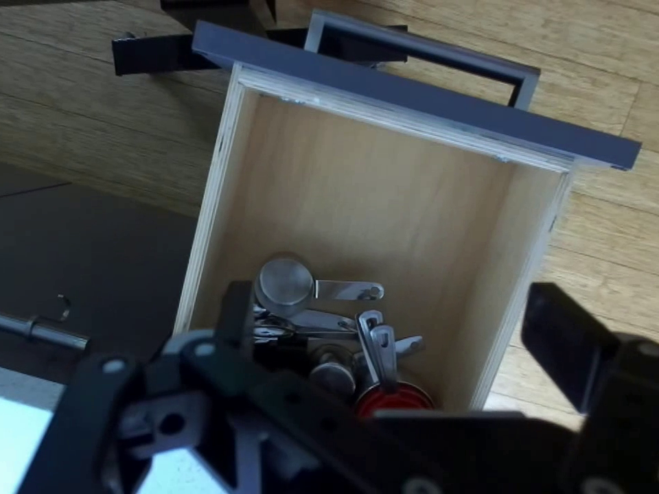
the spot at (64, 38) depth beyond the spot at (175, 380):
99.9 cm
nearest pick (the spot at (219, 192), the spot at (107, 55)):
the spot at (219, 192)
lens-to-spot at (144, 343) distance:
49.1 cm
camera range to the spot at (297, 92):
36.7 cm
